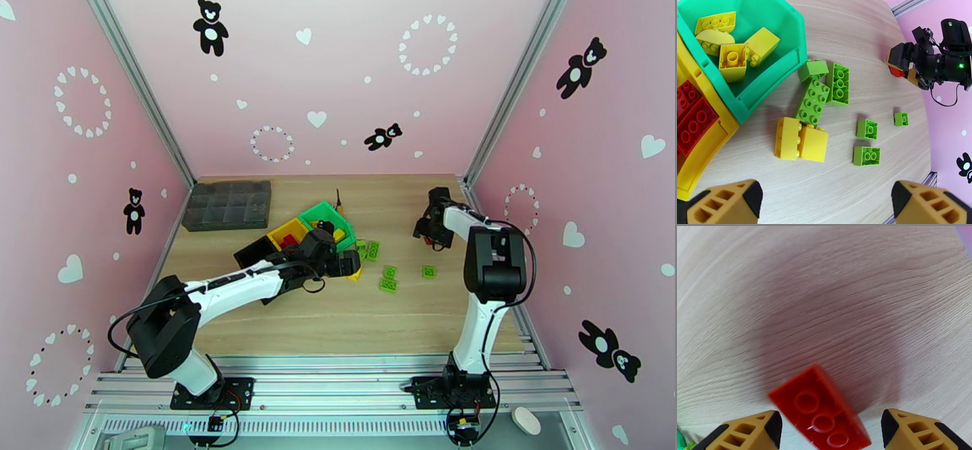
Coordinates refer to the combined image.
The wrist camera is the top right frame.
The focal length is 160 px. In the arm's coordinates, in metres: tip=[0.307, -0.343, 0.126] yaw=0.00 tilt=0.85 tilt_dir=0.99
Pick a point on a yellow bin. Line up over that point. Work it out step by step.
Yellow bin: at (712, 147)
Spot straight below the gripper: (778, 167)
Offset right in the picture ~ -0.084 m
Offset up in the picture ~ 0.021 m
Picture right, in the arm's axes = (cos(yaw), sin(yaw)) = (cos(0.00), sin(0.00)) = (1.000, 0.000)
Picture up, in the arm's axes = (-sin(yaw), cos(yaw)) = (0.000, 1.000)
Move = offset right * picture right + offset up * picture up = -0.084 * (1.000, 0.000) + 0.021 * (0.000, 1.000) = (-0.084, 0.021) m
New position = tip + move = (0.307, -0.343) + (-0.084, 0.021) = (0.223, -0.322) m
Length of the move = sqrt((-0.084)**2 + 0.021**2) = 0.087 m
Lined up before moving (within 0.02 m)? 0.087 >= 0.02, so no
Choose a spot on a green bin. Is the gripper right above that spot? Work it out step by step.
Green bin: at (774, 74)
Spot straight below the gripper: (778, 167)
Offset right in the picture ~ -0.023 m
Offset up in the picture ~ 0.107 m
Picture right, in the arm's axes = (cos(yaw), sin(yaw)) = (cos(0.00), sin(0.00)) = (1.000, 0.000)
Picture up, in the arm's axes = (-sin(yaw), cos(yaw)) = (0.000, 1.000)
Move = offset right * picture right + offset up * picture up = -0.023 * (1.000, 0.000) + 0.107 * (0.000, 1.000) = (-0.023, 0.107) m
New position = tip + move = (0.307, -0.343) + (-0.023, 0.107) = (0.284, -0.236) m
Length of the move = sqrt((-0.023)**2 + 0.107**2) = 0.109 m
Lined up (within 0.02 m)? 0.109 >= 0.02, so no
